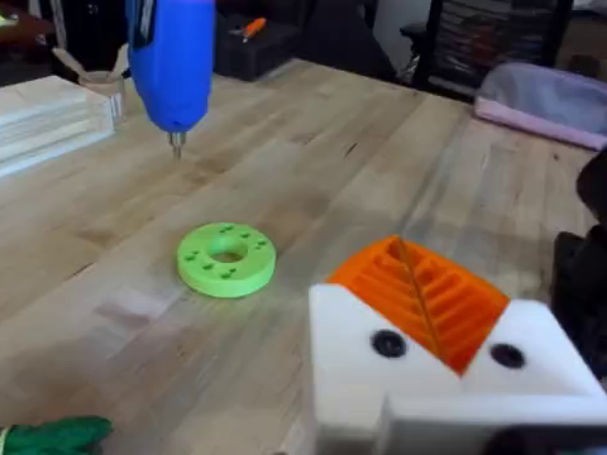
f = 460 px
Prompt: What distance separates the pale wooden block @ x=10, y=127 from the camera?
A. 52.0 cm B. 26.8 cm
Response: A

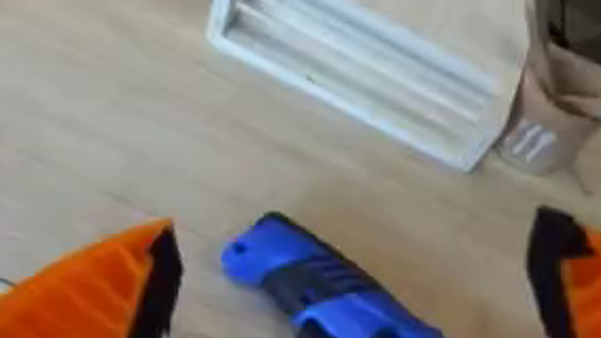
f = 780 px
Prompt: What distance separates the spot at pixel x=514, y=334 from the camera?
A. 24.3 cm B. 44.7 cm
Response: B

